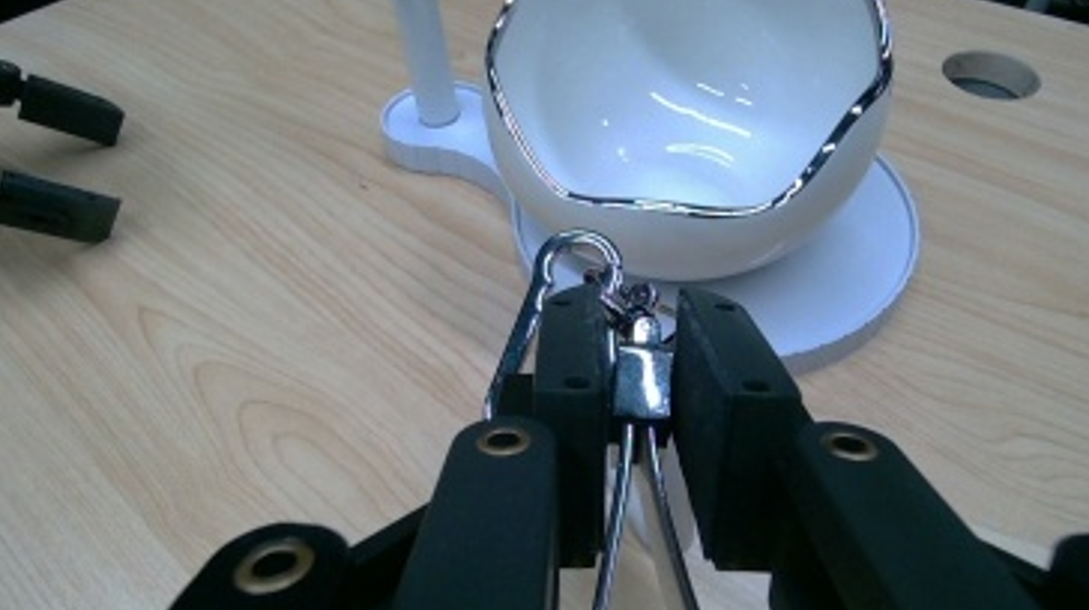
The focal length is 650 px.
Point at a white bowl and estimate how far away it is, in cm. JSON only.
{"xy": [689, 73], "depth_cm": 27.9}
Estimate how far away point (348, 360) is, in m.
0.249
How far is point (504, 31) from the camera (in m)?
0.225
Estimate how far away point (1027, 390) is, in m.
0.229
